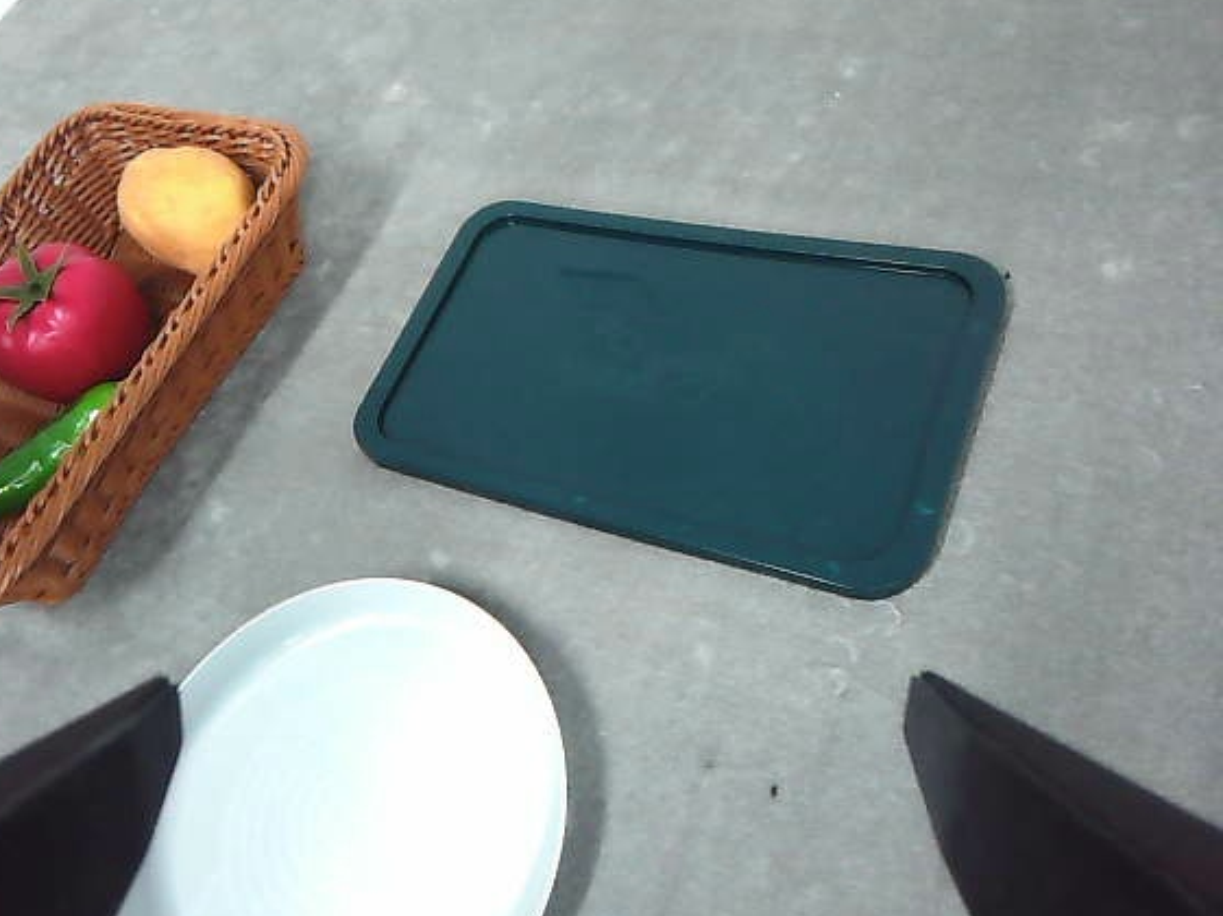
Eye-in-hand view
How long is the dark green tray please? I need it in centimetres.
26.6
